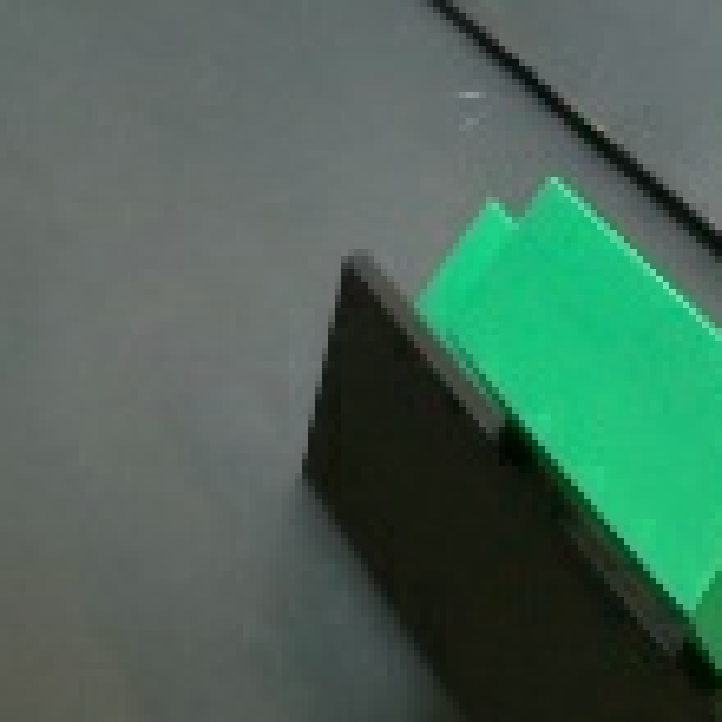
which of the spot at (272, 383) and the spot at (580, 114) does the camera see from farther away the spot at (580, 114)
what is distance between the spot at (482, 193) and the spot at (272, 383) 0.150 metres
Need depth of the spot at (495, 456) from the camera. 0.213 metres
